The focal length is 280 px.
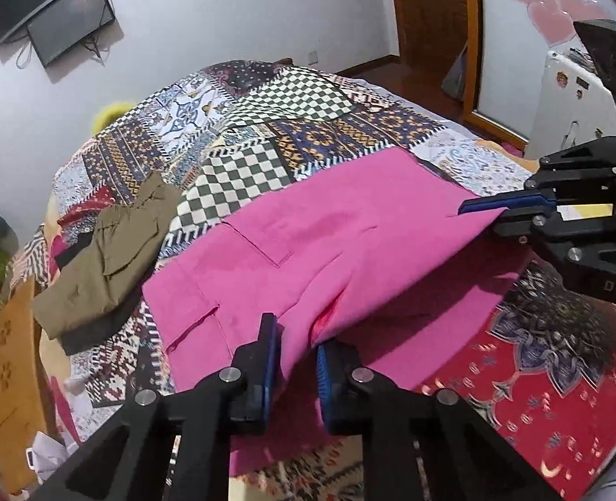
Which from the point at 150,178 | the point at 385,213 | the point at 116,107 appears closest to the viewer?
the point at 385,213

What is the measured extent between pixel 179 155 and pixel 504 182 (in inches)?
22.94

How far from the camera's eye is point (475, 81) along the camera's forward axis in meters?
0.986

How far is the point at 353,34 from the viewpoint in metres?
1.597

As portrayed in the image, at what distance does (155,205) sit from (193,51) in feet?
4.127

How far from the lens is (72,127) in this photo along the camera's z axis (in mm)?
892

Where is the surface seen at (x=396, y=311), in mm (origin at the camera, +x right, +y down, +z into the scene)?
(49, 33, 145)

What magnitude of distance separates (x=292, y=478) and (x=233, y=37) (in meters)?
1.728

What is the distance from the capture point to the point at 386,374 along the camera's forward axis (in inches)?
5.09

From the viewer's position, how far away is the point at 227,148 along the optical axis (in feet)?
1.163

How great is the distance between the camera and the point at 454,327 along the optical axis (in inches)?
5.45

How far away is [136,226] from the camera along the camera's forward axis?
37.0 cm

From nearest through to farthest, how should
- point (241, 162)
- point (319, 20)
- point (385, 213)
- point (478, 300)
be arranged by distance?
1. point (478, 300)
2. point (385, 213)
3. point (241, 162)
4. point (319, 20)

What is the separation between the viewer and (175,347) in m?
0.159

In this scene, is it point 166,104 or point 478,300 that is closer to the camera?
point 478,300

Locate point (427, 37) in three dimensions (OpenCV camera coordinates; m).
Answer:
(0.927, -1.601, 1.486)

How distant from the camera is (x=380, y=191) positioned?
25.6 centimetres

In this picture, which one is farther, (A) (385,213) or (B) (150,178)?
(B) (150,178)

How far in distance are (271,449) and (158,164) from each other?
1.979 ft

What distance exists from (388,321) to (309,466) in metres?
0.088

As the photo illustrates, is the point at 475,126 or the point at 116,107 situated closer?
the point at 116,107

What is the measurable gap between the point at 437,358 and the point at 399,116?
44.2 centimetres

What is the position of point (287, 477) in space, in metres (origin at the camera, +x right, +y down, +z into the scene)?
(-0.009, 0.117, 0.107)
